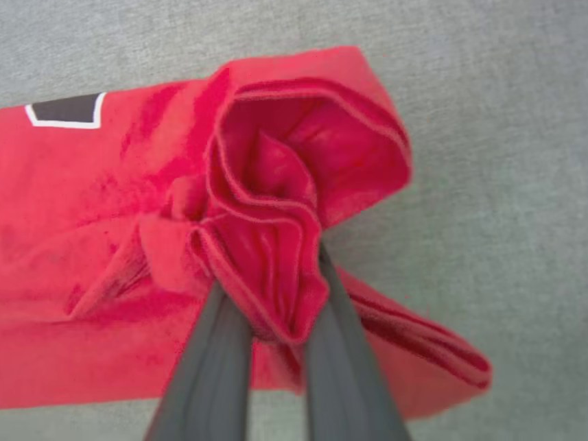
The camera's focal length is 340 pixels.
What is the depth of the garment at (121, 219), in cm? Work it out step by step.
Real size ~ 13.6 cm
Opposite edges: (107, 92), (142, 397)
Apparent size = sqrt((142 - 107)**2 + (397 - 92)**2) = 307 px
Distance from the camera = focal length * real size / apparent size = 340 * 13.6 / 307 = 15.1 cm
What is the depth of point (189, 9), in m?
0.148
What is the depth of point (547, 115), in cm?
11.9
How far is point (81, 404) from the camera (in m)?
0.157
